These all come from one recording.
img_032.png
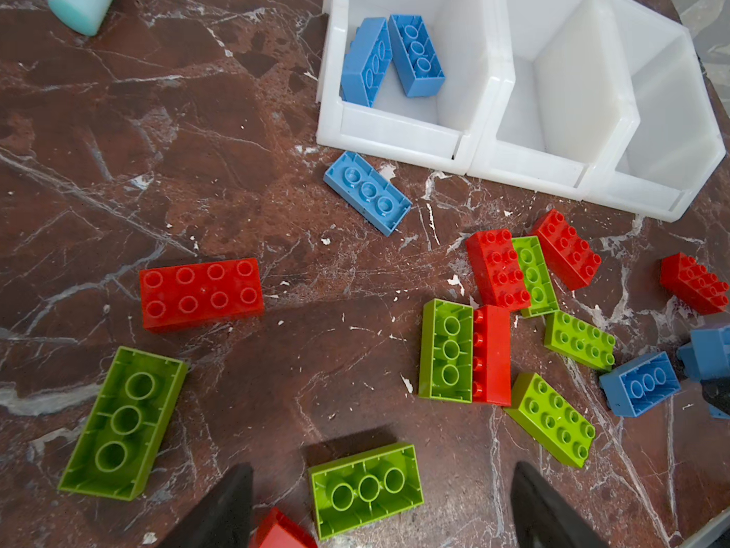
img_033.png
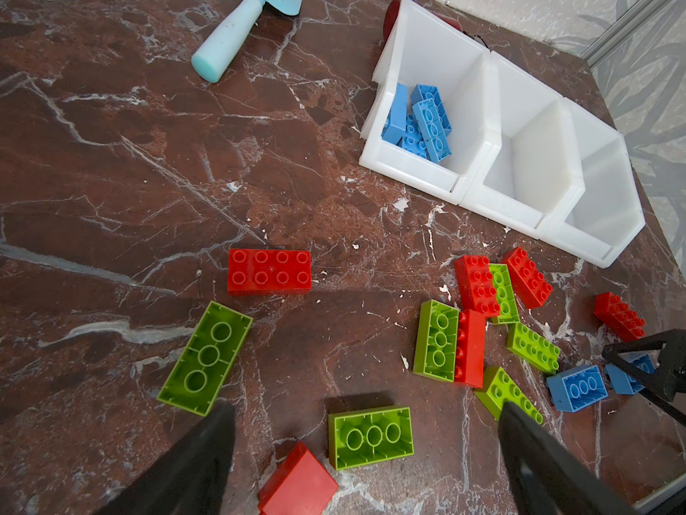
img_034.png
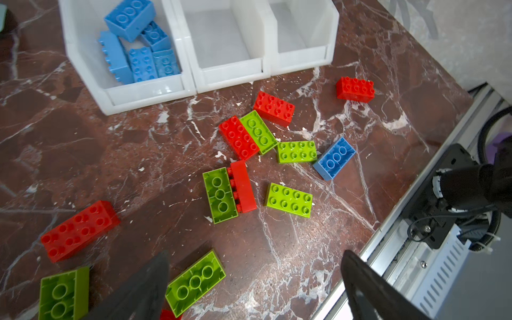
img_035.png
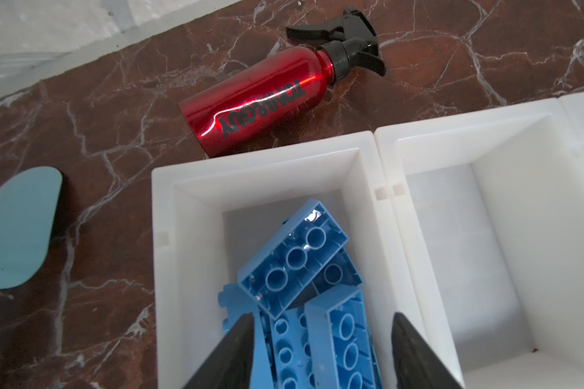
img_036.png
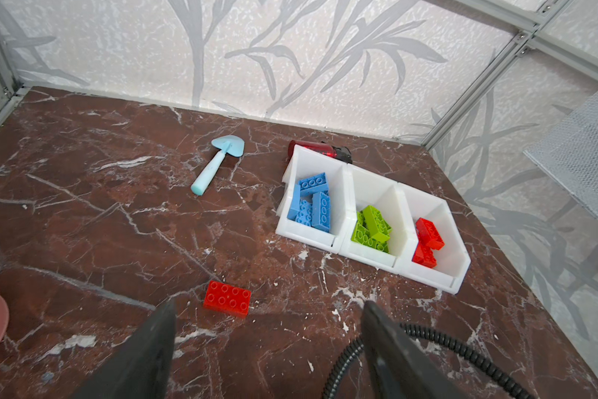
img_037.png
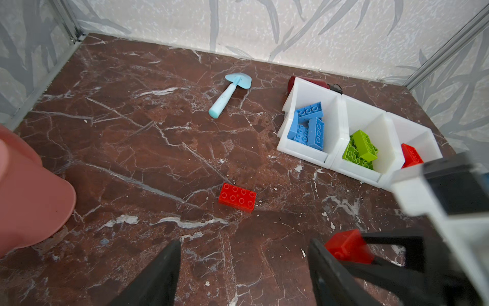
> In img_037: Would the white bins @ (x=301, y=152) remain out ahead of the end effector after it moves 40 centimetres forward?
Nope.
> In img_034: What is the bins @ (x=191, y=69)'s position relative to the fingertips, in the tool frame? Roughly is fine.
Left by 8 centimetres, then up by 8 centimetres, then forward by 21 centimetres.
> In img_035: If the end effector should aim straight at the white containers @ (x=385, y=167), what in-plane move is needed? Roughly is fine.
Right by 4 centimetres, then up by 4 centimetres.
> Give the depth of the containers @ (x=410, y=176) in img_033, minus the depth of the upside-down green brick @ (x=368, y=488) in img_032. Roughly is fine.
9 centimetres.
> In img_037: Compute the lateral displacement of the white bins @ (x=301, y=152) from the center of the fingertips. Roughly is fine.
Right by 13 centimetres.
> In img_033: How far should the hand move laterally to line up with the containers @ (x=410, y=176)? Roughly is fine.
Right by 5 centimetres.
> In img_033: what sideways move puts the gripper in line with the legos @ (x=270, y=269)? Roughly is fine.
Left by 7 centimetres.
